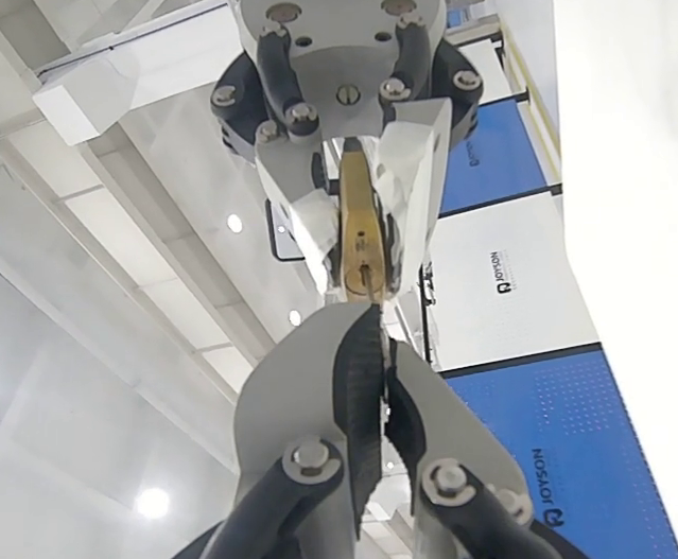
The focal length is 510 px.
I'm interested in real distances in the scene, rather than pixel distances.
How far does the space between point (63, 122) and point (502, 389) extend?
11.124ft

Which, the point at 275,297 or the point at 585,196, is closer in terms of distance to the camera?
the point at 585,196

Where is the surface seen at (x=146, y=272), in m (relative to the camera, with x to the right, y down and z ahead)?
(-1.679, -0.056, 4.682)

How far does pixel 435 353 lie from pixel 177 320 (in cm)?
306.0

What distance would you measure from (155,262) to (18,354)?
1376 mm

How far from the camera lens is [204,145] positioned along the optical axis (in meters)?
5.582

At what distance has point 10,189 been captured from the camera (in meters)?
3.868

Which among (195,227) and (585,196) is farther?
(195,227)

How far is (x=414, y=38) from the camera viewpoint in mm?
203

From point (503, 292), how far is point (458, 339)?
418mm

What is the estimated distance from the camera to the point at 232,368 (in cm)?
556.3

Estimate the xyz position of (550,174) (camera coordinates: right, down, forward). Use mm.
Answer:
(1519, -765, 3632)

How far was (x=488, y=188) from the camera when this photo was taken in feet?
11.999

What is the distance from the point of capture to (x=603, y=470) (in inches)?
80.94

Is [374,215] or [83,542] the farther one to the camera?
[83,542]

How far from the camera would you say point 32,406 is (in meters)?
3.534

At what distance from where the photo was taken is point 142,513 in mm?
4084
